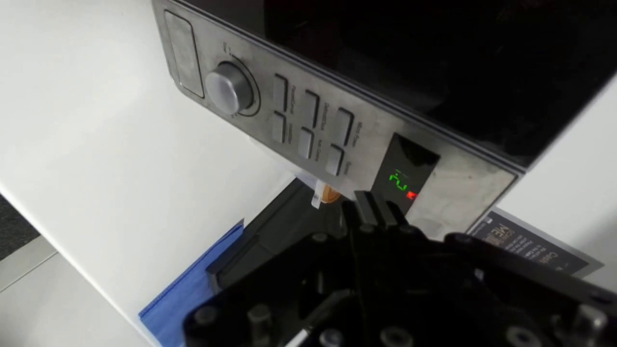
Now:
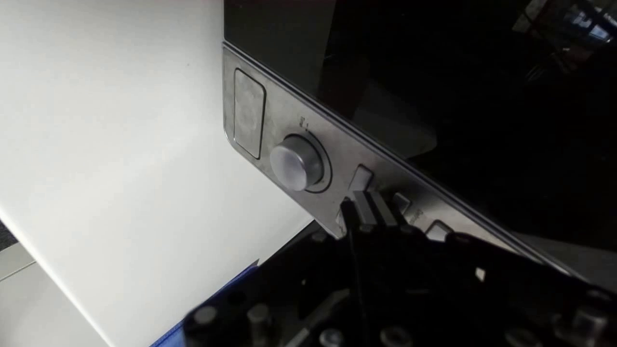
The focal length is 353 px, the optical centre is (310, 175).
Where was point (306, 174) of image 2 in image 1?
[237, 96]
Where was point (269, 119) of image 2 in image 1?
[201, 53]
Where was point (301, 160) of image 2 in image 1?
[231, 83]
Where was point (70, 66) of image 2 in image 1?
[3, 15]
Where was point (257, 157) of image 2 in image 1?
[202, 96]
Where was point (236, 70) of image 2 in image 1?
[165, 12]
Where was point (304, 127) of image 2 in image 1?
[228, 52]
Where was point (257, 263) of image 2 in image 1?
[243, 222]
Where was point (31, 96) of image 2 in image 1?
out of view
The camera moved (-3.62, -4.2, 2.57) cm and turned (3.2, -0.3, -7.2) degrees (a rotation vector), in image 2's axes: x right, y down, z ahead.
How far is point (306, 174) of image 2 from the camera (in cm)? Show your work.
Match in image 1: (237, 96)
Lens distortion: small
With the camera's turn undone = (237, 96) rotated by (-3.2, 0.3, 7.2) degrees = (249, 108)
Shift in y = 108 - 174 = -66 px
Pixels from centre = 108 - 175 = -67 px
Depth = (focal length * move down - pixels from centre * move ahead) / shift = (353 * (-4.2) - (-67) * 2.57) / (-66) = (-1482.6 - (-172.19)) / (-66) = -1310.41 / (-66) = 19.9 cm
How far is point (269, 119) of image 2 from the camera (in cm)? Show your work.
Match in image 1: (201, 53)
Lens distortion: small
With the camera's turn undone = (201, 53) rotated by (-3.2, 0.3, 7.2) degrees = (220, 63)
Shift in y = 63 - 119 = -56 px
Pixels from centre = 63 - 175 = -112 px
Depth = (focal length * move down - pixels from centre * move ahead) / shift = (353 * (-4.2) - (-112) * 2.57) / (-56) = (-1482.6 - (-287.84)) / (-56) = -1194.76 / (-56) = 21.3 cm
